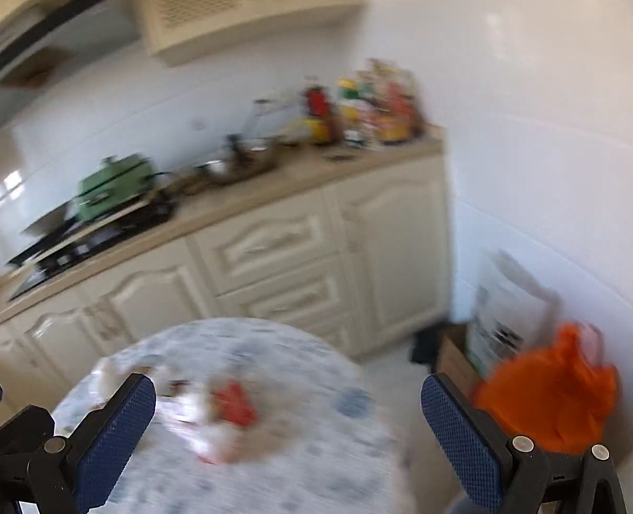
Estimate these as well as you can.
From the camera's viewpoint, the farther of the spot at pixel [519, 193] and the spot at pixel [248, 153] is the spot at pixel [248, 153].
Relative to the camera, the spot at pixel [356, 479] sits at a depth of 245 millimetres.
From where the picture was taken, the spot at pixel [298, 441] is about 295 millimetres away.
The spot at pixel [215, 184] and the spot at pixel [232, 118] differ in depth, and the closer of them is the spot at pixel [215, 184].
The spot at pixel [352, 66] appears at a camera distance of 1255 millimetres.
Going straight from the spot at pixel [519, 193] to the spot at pixel [248, 153] covers 767 millimetres.
The distance of the spot at pixel [232, 118] from the spot at pixel [356, 479] is about 1319 millimetres.
